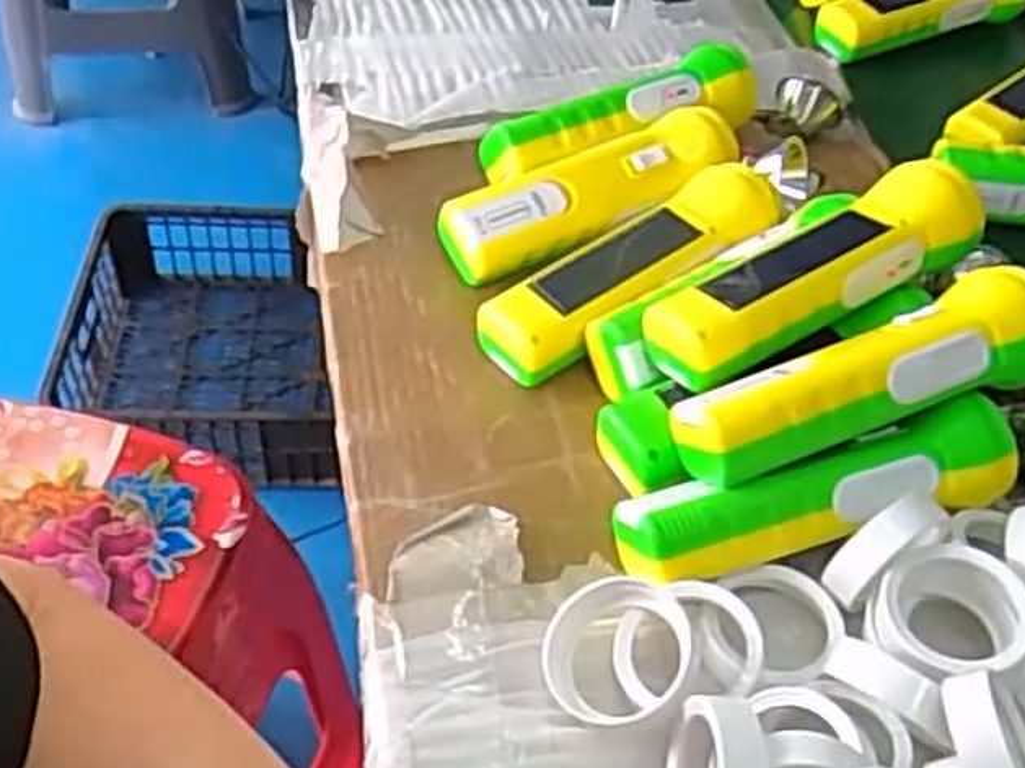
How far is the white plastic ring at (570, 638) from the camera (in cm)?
39.0
